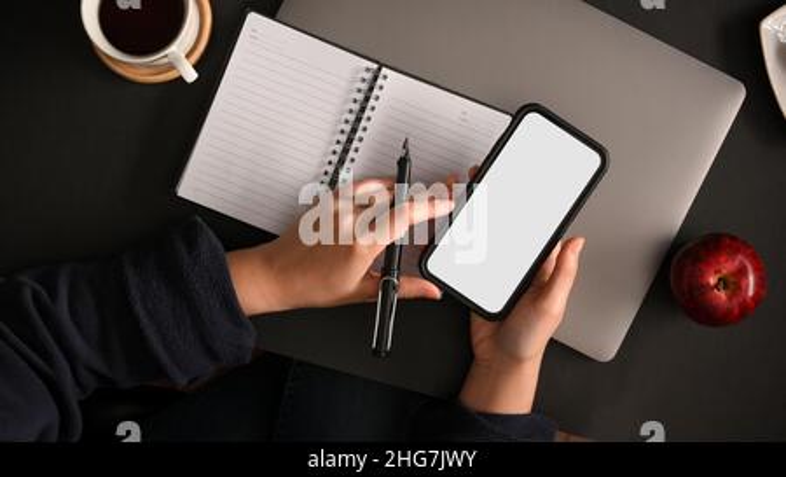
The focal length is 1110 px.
1. is the smartphone thinner than 3.7 centimeters across
True or false?
false
2. Not the length, the width: how wide is the black pen?
about 1.2 centimeters
3. How wide is the red apple, so I know how far to open the claw?
about 7.4 centimeters
4. wondering how long the pen clip is
about 5.9 centimeters
